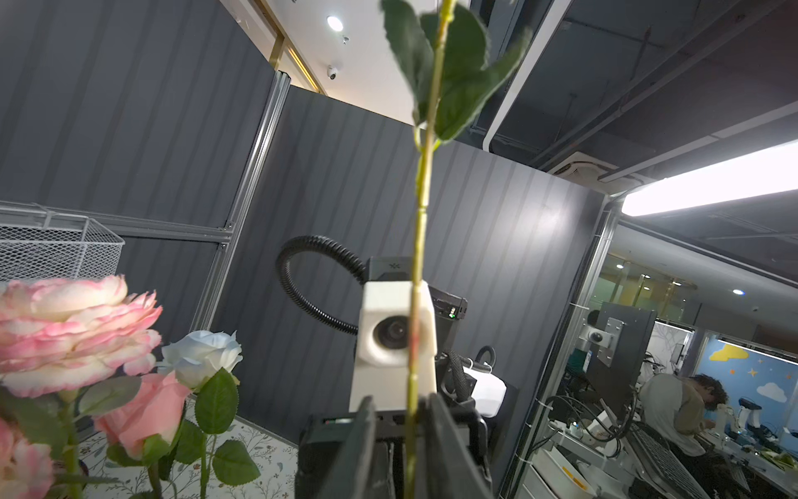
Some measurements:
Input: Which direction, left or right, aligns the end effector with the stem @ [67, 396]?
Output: Should be left.
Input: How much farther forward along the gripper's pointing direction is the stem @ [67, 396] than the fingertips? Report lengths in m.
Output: Approximately 0.034 meters.
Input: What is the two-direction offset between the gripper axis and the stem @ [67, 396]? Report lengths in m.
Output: You'd move 0.163 meters to the left and 0.034 meters down.
